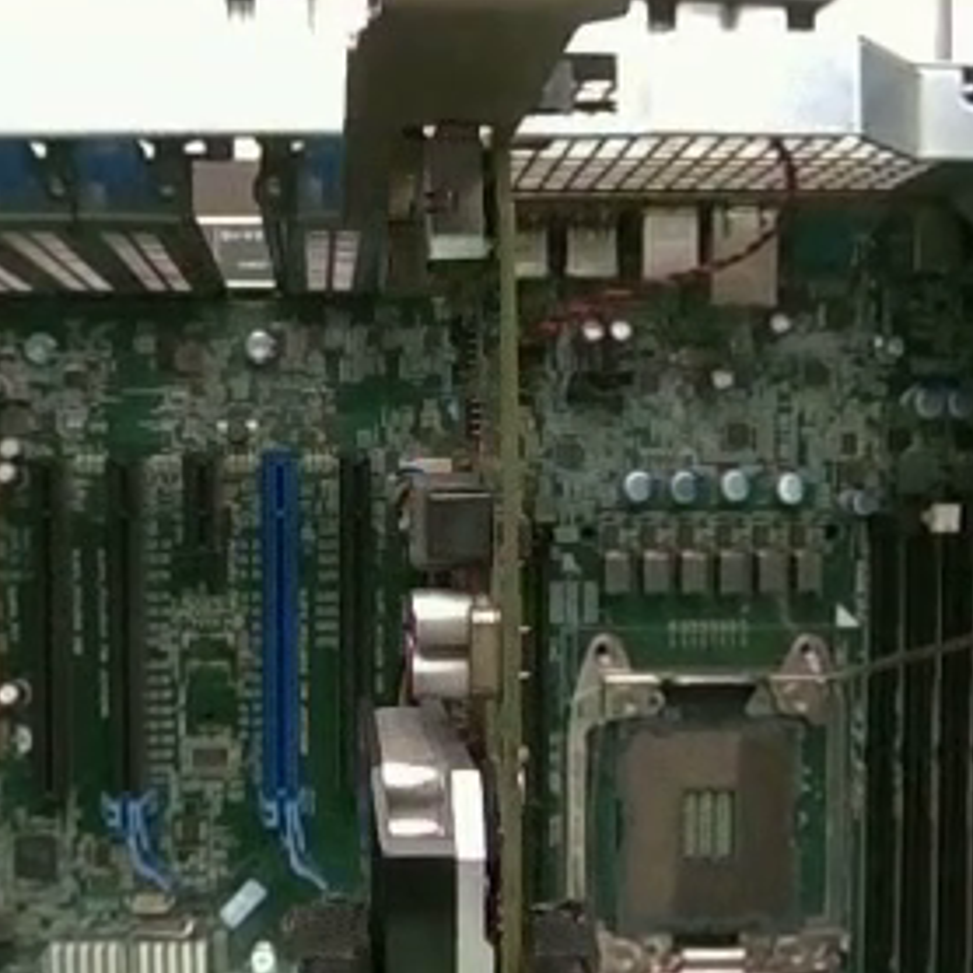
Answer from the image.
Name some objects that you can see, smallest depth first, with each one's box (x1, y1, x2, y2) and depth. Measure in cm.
- blue plastic part: [74, 140, 158, 210]; 24.9 cm
- blue plastic part: [294, 140, 343, 220]; 25.1 cm
- blue plastic part: [102, 791, 175, 896]; 35.5 cm
- blue plastic part: [259, 452, 329, 892]; 35.6 cm

